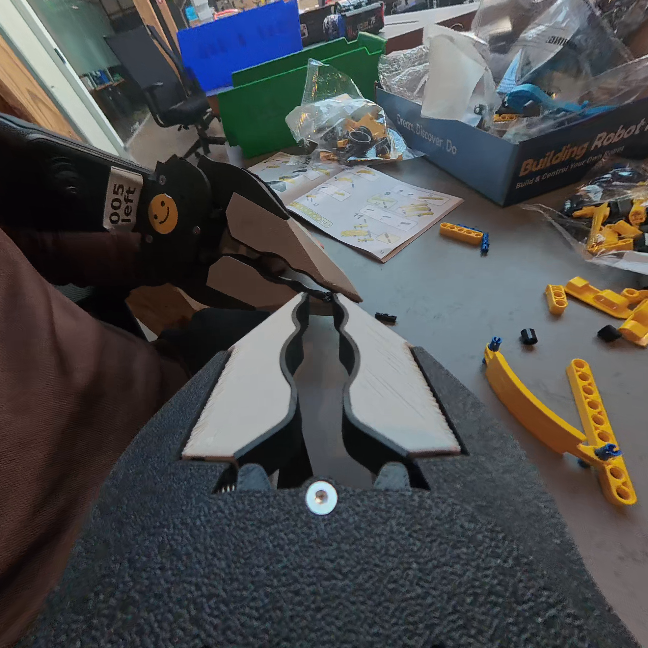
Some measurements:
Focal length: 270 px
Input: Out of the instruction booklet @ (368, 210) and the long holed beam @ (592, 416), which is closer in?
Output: The long holed beam.
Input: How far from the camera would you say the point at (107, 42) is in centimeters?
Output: Its depth is about 223.9 centimeters.
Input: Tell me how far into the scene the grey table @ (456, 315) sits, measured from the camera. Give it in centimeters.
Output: 20.1 centimeters.
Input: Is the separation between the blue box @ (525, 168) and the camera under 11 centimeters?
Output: no
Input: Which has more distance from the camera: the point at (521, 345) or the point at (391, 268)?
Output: The point at (391, 268).
